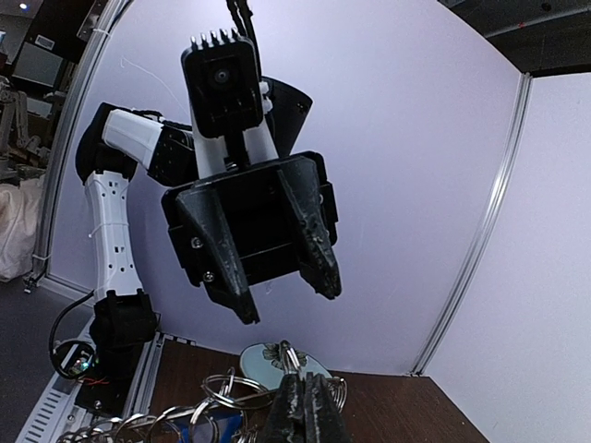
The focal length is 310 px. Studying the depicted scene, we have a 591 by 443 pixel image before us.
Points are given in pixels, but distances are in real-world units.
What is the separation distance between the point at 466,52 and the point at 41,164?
1375 mm

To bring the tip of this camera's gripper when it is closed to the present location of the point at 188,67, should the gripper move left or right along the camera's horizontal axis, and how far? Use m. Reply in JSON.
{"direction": "left", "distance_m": 0.053}

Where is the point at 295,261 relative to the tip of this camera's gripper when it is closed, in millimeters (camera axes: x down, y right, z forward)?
(-29, -4, 94)

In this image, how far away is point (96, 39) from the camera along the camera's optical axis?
1.473 ft

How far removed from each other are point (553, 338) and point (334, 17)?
0.83 meters

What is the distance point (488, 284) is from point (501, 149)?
1.246 ft

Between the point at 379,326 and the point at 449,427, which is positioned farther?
the point at 379,326

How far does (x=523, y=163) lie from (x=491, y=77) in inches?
9.90

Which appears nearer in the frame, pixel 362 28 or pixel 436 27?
pixel 362 28

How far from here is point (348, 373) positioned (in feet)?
2.21

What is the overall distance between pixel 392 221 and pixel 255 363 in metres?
0.43

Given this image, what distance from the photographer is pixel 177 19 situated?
1.634 ft

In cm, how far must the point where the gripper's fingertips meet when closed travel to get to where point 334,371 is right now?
67.6

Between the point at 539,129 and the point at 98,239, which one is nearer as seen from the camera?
the point at 98,239

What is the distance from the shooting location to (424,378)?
0.74 metres

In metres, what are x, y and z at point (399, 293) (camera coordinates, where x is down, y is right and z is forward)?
(0.187, 0.252, 0.750)

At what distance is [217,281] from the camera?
0.16m

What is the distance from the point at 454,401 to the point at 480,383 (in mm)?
93

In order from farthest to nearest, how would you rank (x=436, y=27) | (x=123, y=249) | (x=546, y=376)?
(x=436, y=27) > (x=546, y=376) > (x=123, y=249)

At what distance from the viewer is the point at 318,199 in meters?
0.14

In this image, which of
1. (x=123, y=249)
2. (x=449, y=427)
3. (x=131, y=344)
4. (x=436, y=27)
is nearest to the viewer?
(x=131, y=344)

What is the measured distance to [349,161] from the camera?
64.6 centimetres

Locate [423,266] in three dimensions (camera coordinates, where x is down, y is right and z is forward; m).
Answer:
(0.121, 0.316, 0.752)

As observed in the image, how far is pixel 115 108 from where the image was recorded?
0.38 metres

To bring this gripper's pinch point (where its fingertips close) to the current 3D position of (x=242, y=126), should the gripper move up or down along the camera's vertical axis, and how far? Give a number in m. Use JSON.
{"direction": "up", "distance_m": 0.103}

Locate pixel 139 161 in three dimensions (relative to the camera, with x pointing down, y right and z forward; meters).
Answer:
(-0.066, -0.181, 0.321)

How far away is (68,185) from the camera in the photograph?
51.7 cm
